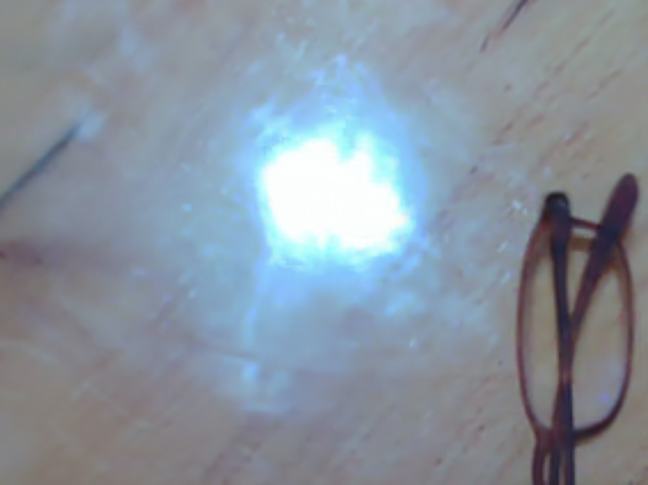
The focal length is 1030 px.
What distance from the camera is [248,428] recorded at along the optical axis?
25.3 centimetres

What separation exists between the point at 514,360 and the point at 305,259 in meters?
0.057

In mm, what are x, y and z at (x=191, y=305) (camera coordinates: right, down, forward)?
(-33, 16, 258)

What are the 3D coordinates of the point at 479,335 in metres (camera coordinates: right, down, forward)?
(0.038, 0.023, 0.250)

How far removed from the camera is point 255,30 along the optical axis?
0.863 ft

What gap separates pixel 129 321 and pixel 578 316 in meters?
0.110

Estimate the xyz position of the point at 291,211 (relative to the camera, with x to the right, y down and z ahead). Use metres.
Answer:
(-0.008, -0.008, 0.258)

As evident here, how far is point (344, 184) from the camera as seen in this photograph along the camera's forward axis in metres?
0.257

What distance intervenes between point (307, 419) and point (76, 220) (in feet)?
0.248

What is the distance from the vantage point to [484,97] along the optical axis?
256mm

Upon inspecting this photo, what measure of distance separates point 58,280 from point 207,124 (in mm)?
53

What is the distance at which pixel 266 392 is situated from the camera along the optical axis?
25.4 cm

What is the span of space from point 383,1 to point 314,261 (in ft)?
0.220

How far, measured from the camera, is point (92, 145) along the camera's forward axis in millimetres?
264

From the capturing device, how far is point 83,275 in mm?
261

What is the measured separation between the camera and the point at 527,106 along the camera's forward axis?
0.255 metres

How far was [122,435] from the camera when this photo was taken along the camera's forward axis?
256 millimetres

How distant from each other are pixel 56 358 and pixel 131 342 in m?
0.019
